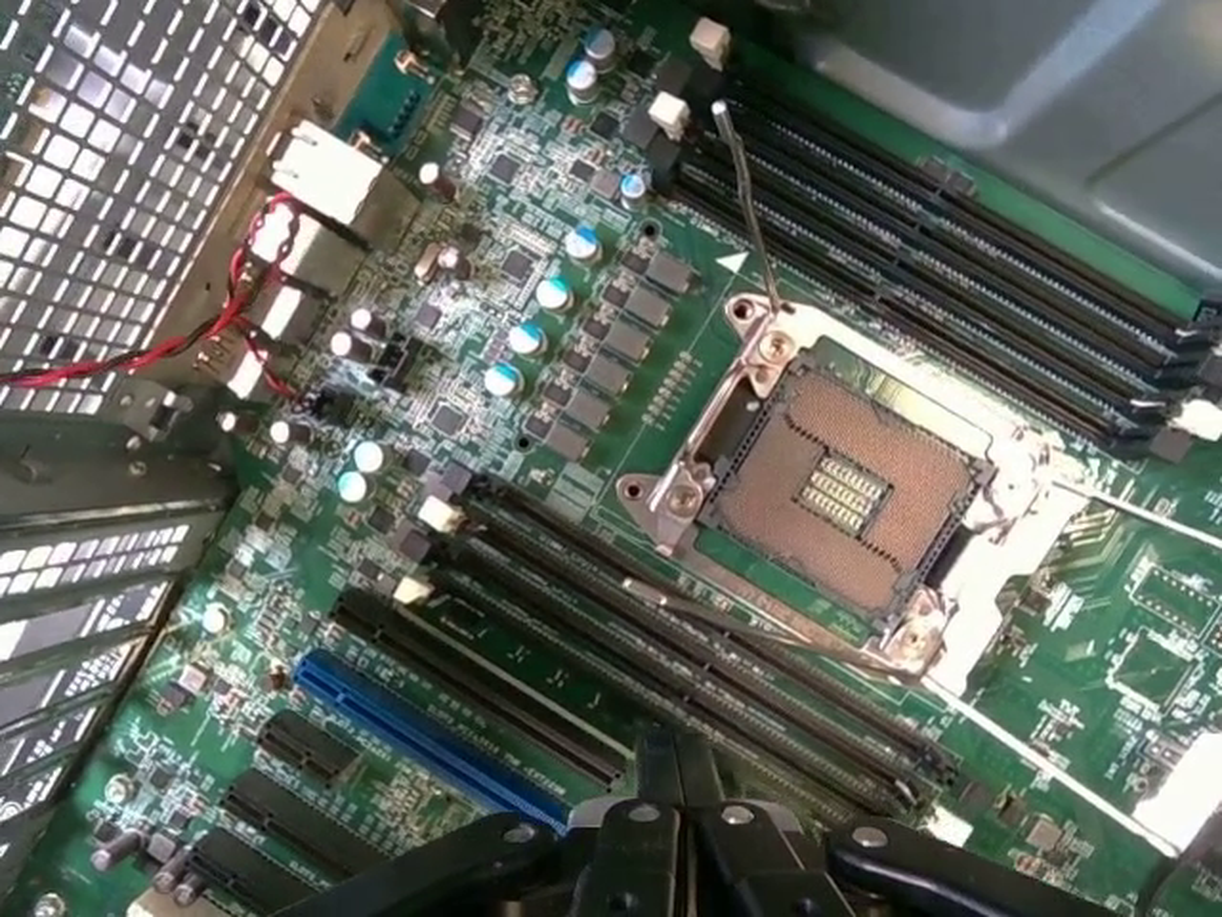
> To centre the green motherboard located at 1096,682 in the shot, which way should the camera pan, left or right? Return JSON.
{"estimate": "right"}
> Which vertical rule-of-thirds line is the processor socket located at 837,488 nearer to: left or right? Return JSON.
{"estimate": "right"}
